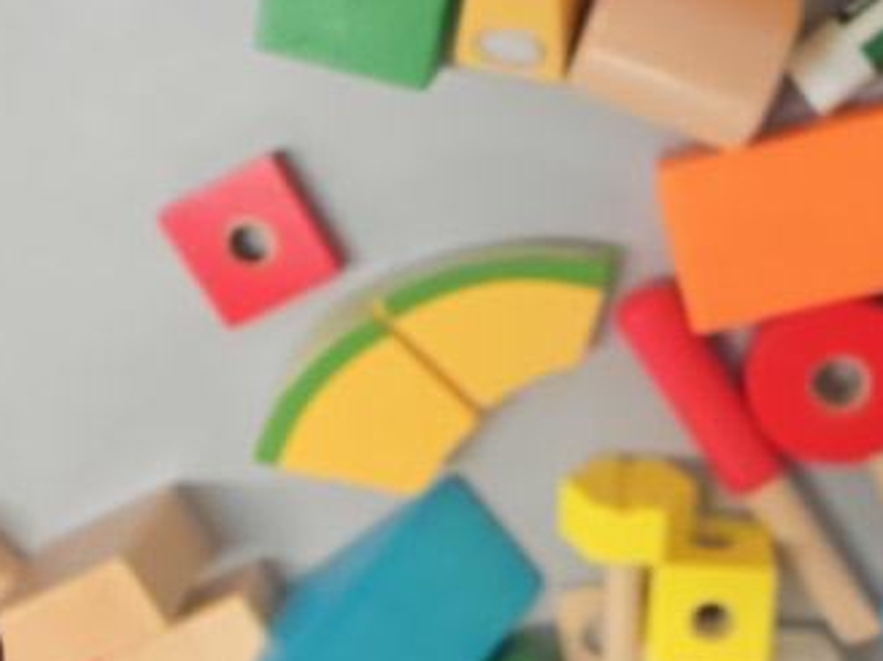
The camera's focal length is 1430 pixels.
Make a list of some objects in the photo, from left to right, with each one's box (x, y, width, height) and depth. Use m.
- red square block: [159, 154, 181, 172], 0.360 m
- toy melon slice: [257, 308, 224, 188], 0.350 m
- toy melon slice: [375, 246, 241, 164], 0.352 m

